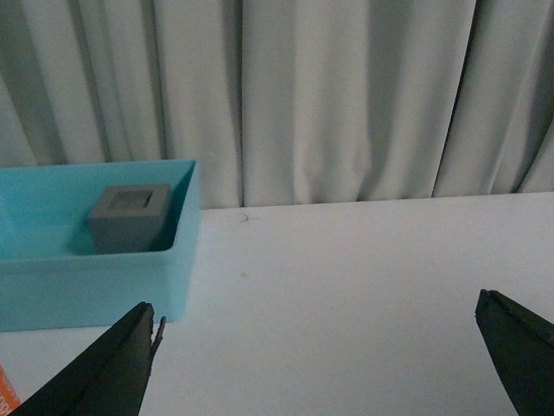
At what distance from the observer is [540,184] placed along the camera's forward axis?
699 millimetres

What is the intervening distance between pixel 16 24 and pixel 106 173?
222 millimetres

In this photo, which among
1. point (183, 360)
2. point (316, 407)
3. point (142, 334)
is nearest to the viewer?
point (142, 334)

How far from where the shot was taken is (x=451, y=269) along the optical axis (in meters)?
0.537

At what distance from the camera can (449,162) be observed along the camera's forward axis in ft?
2.167

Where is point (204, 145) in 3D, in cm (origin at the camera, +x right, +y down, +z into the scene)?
(-11.1, -9.5, 61.4)

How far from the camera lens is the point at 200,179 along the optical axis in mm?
642

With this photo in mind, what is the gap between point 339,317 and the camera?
1.514 ft

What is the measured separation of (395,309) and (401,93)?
30.6 centimetres

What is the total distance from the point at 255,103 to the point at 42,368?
1.362ft

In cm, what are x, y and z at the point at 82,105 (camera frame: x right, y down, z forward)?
(-27.6, -14.6, 56.3)

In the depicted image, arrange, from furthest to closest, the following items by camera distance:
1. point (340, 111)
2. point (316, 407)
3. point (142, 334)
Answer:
1. point (340, 111)
2. point (316, 407)
3. point (142, 334)

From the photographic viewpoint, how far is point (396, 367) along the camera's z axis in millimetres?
402

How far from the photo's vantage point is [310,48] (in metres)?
0.541

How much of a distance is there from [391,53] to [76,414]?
58.5 centimetres

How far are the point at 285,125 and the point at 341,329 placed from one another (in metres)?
0.302

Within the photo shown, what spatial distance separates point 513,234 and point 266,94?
0.418 metres

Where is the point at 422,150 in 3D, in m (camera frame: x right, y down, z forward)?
(0.231, -0.091, 0.646)

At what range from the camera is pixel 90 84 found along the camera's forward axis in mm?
560

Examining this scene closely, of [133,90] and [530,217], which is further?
[530,217]

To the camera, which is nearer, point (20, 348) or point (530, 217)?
point (20, 348)

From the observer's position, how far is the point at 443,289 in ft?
1.648

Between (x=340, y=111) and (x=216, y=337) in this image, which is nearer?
(x=216, y=337)
